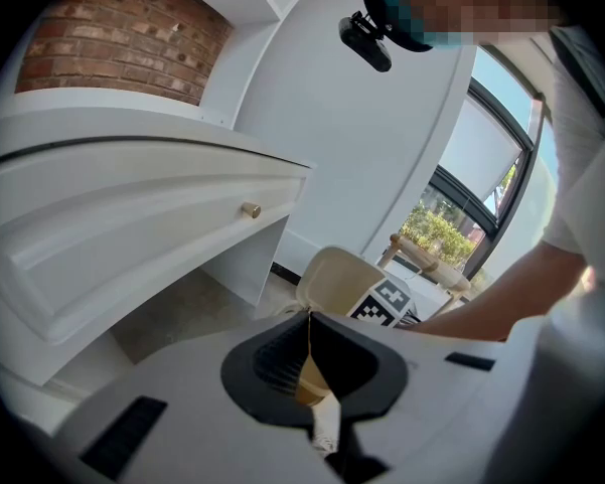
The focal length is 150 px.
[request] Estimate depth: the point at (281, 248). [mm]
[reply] 972
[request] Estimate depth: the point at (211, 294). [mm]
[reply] 755
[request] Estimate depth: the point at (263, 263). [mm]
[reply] 639
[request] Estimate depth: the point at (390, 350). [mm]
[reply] 55
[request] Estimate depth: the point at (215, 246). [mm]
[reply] 195
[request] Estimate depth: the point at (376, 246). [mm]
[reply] 816
